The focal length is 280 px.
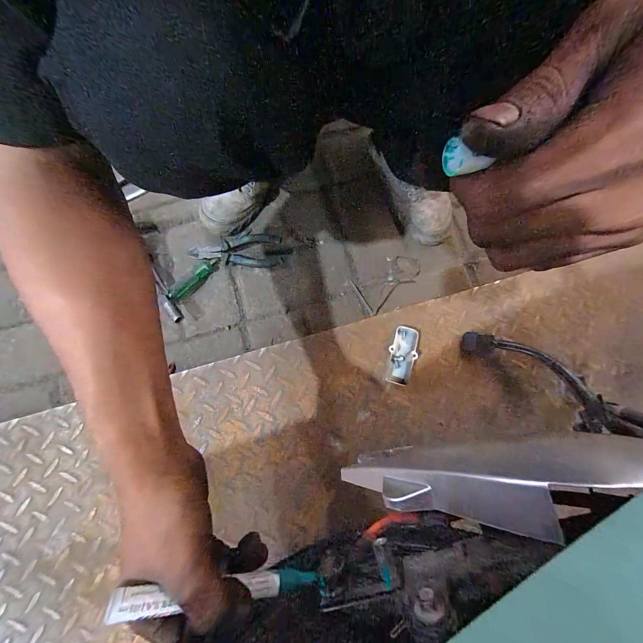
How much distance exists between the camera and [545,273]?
52.6cm

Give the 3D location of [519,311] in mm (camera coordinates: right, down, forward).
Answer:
(357, -19, 505)

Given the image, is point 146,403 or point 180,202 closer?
point 146,403

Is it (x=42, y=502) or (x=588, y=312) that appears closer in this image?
(x=42, y=502)

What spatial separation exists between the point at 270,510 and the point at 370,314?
0.351m

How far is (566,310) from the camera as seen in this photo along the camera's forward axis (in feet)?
1.698

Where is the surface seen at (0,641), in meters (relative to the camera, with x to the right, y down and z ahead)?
(-0.436, 0.435, 0.382)

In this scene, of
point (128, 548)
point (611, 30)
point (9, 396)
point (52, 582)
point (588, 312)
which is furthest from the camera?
point (588, 312)

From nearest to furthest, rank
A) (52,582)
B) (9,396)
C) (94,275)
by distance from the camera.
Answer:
(94,275) → (52,582) → (9,396)

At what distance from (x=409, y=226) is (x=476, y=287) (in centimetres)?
16.5

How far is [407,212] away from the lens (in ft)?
1.668

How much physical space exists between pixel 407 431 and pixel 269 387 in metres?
0.236

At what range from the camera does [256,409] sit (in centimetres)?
46.0

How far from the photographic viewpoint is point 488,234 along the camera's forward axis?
14.1cm

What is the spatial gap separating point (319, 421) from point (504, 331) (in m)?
0.361

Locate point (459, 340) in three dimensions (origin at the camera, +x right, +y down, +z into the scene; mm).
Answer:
(244, 33, 495)

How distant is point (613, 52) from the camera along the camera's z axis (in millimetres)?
90

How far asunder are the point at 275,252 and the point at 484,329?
1.315 feet

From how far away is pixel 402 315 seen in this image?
19.67 inches

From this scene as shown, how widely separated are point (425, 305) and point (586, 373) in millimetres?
296

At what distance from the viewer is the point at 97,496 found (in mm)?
427

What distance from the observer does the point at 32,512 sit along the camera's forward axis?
1.364 feet
